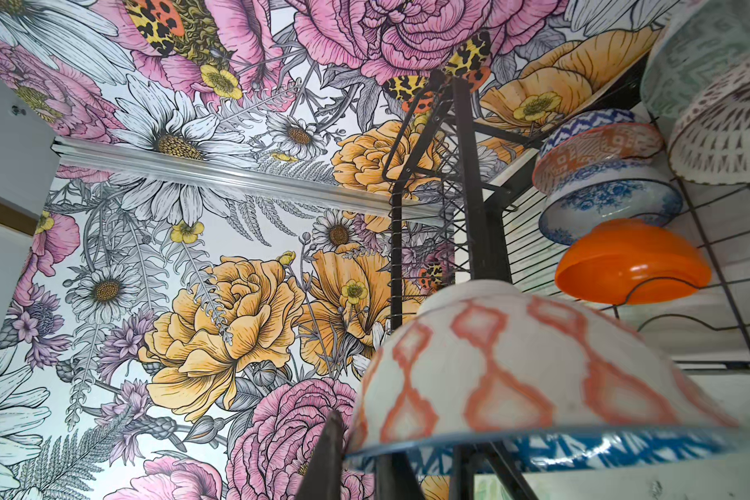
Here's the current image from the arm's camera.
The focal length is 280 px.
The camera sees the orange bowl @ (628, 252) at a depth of 245 millimeters.
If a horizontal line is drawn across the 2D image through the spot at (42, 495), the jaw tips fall above it.
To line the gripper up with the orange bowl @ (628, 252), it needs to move 234 millimeters right.
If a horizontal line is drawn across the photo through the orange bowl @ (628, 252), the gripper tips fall below it.
